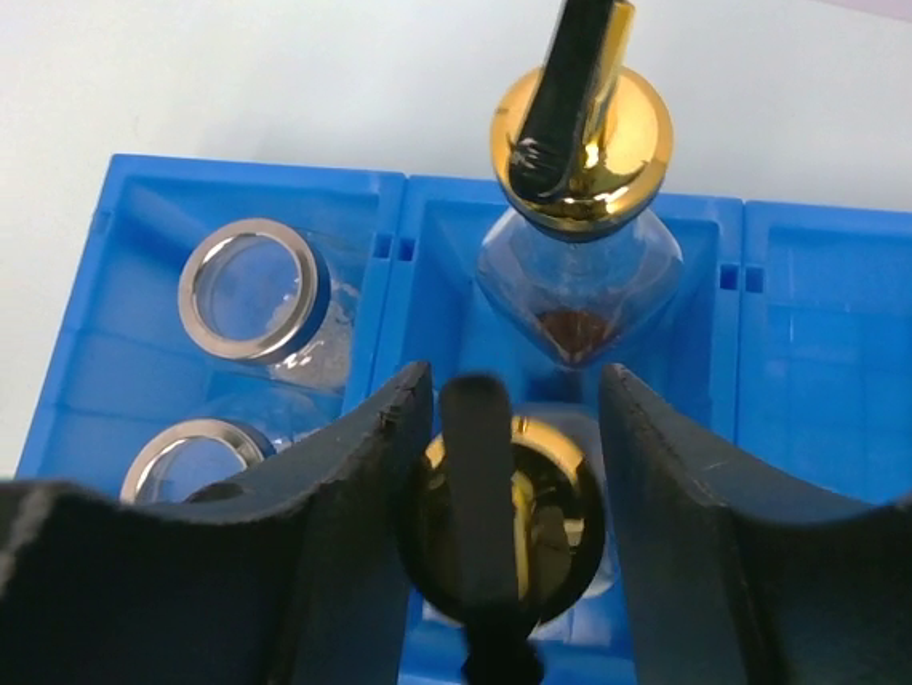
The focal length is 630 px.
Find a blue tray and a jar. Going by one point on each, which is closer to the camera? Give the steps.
Blue tray: at (844, 341), depth: about 36.0 cm
Jar: at (268, 296), depth: about 28.8 cm
Compare the depths: 28.8 < 36.0
Answer: jar
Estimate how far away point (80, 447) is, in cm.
29.0
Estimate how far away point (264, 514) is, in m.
0.06
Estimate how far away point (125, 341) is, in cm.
31.2
